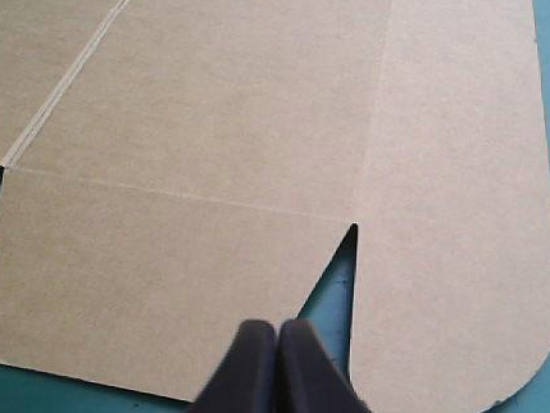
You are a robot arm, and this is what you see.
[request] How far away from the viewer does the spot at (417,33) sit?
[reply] Close to 16.9 in.
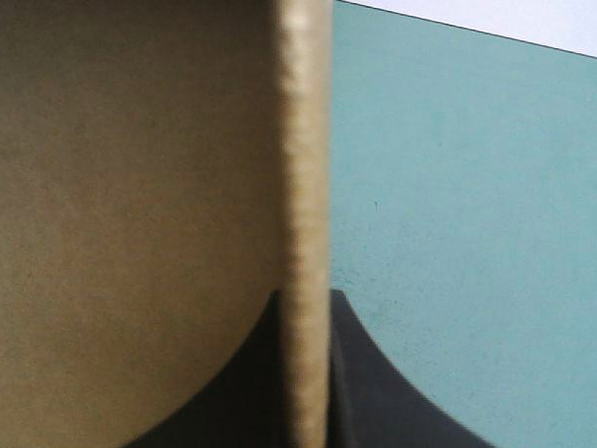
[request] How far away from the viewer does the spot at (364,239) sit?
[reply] Close to 16.9 in.
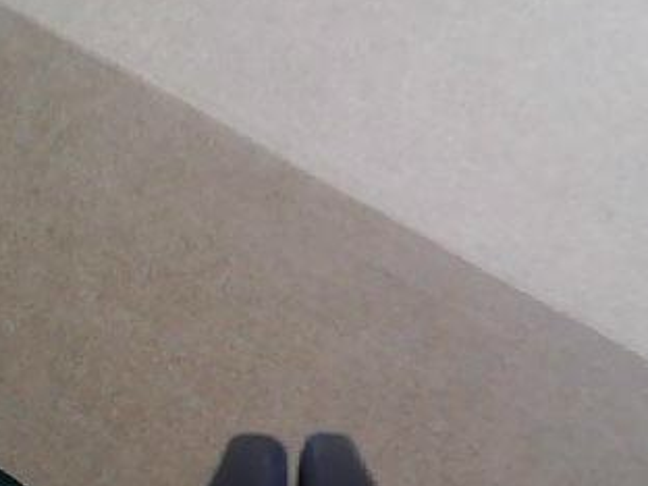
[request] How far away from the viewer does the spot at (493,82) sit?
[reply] Close to 10.7 in.
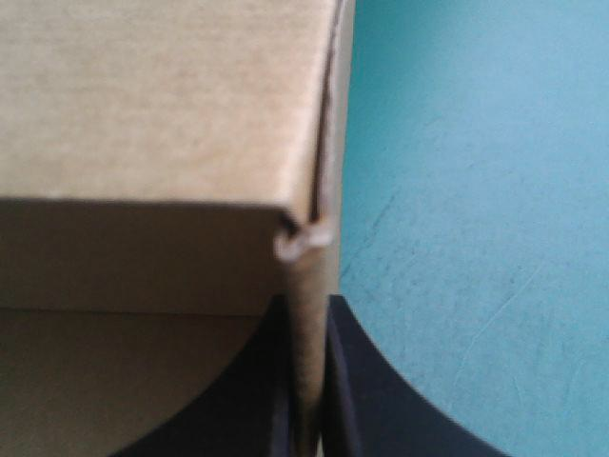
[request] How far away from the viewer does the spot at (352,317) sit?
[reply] Close to 4.2 in.
